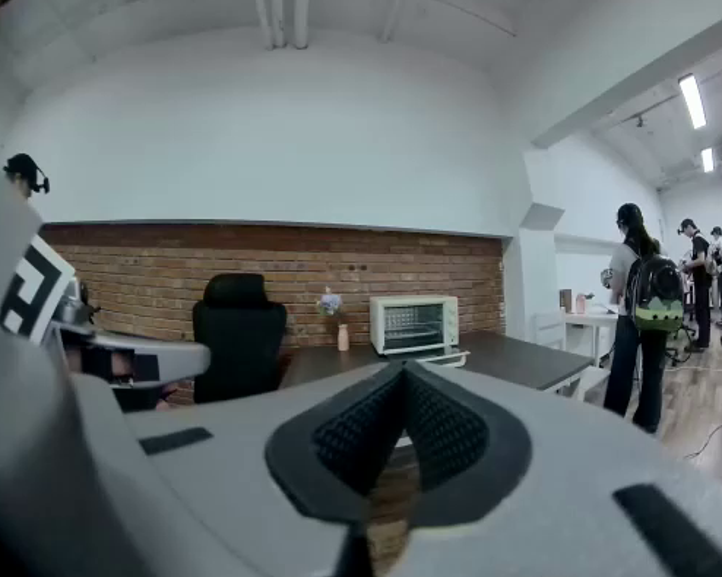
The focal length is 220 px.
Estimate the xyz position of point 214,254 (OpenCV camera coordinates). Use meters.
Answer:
(-0.853, -0.168, 1.195)

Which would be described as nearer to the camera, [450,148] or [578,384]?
[578,384]

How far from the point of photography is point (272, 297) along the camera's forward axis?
4.084ft

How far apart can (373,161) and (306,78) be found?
797 millimetres

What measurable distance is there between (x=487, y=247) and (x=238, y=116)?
1.89 meters

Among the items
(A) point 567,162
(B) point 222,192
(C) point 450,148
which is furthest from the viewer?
(A) point 567,162

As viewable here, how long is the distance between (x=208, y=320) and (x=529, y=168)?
2.17m

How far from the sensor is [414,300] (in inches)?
41.26

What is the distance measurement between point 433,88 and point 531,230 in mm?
1344

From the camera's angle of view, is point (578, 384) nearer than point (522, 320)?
Yes

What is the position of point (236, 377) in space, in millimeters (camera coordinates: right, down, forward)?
(-617, 442, 1036)

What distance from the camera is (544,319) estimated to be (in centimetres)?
124.4

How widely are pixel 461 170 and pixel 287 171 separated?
3.601 feet

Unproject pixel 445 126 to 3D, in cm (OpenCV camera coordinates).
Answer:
(55.8, -114.1, 121.8)

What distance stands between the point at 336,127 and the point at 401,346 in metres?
1.30

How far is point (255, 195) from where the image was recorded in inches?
42.81

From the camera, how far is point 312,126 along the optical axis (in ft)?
3.65

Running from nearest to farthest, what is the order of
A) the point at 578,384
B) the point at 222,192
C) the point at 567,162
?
the point at 578,384 < the point at 222,192 < the point at 567,162

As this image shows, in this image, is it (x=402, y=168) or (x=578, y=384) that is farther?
(x=402, y=168)

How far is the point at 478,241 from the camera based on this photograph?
140.7 cm

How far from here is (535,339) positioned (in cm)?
124.7

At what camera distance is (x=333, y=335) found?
1.29m

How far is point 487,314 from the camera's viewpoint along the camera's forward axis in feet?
4.65
